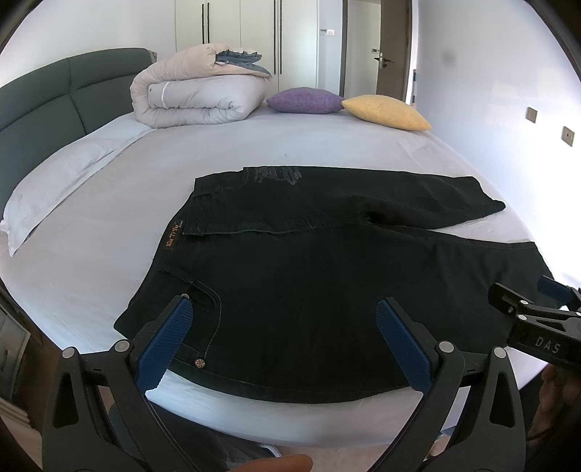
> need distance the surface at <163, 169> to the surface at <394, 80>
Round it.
294 cm
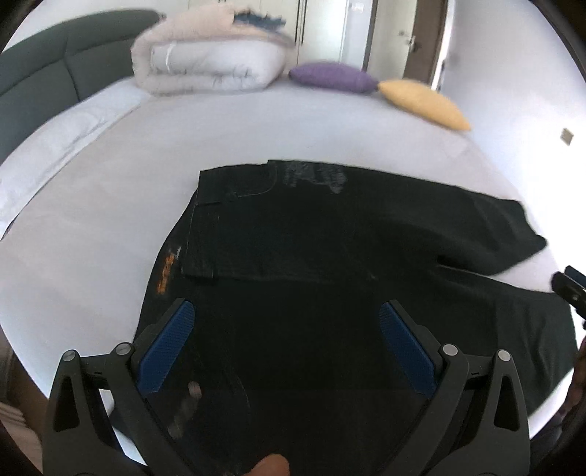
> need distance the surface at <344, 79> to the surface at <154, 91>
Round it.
88 cm
